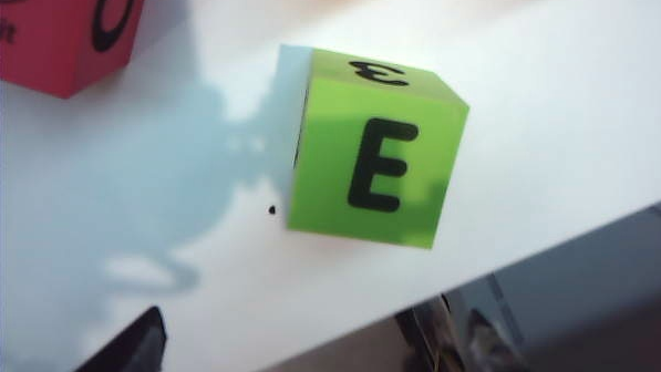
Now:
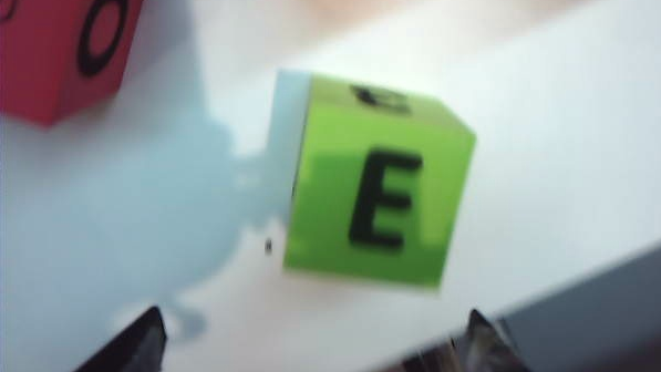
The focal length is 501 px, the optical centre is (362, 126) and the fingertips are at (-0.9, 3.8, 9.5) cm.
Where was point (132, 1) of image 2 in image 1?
out of view
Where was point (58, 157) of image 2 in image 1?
[72, 127]
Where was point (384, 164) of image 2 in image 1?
[382, 134]
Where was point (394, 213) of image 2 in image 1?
[391, 178]
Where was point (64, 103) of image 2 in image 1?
[79, 77]
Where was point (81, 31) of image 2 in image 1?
[94, 9]
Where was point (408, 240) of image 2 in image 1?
[403, 203]
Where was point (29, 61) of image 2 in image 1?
[46, 38]
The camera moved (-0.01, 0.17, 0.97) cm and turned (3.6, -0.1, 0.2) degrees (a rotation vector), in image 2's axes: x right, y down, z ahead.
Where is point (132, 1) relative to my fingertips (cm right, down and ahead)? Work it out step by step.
Match in image 1: out of view, so can't triangulate
Depth ≈ 16.3 cm
Right of the camera = (x - centre x) · depth / focal length = (132 - 362) · 16.3 / 501 = -7.5 cm
Down from the camera = (y - centre y) · depth / focal length = (1 - 126) · 16.3 / 501 = -4.1 cm
Offset = (right, down, depth) - fingertips = (-7.5, -4.1, 16.3) - (-0.9, 3.8, 9.5) = (-6.6, -7.9, 6.8) cm
Between the fingers? no
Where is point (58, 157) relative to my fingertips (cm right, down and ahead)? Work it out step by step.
Match in image 1: (72, 127)
Lens distortion: small
Corrected for the turn = (72, 127) rotated by (-3.6, 0.1, -0.2) degrees = (73, 160)
Parallax in x = 73 - 58 = 15 px
Pixels from centre = 73 - 362 = -289 px
Depth = (focal length · move right - pixels from centre · move ahead) / parallax = (501 · (-0.01) - (-289) · 0.97) / 15 = (-5.01 - (-280.33)) / 15 = 275.32 / 15 = 18.4 cm
Right of the camera = (x - centre x) · depth / focal length = (58 - 362) · 18.4 / 501 = -11.2 cm
Down from the camera = (y - centre y) · depth / focal length = (157 - 126) · 18.4 / 501 = 1.1 cm
Offset = (right, down, depth) - fingertips = (-11.2, 1.1, 18.4) - (-0.9, 3.8, 9.5) = (-10.3, -2.7, 8.9) cm
Between the fingers? no
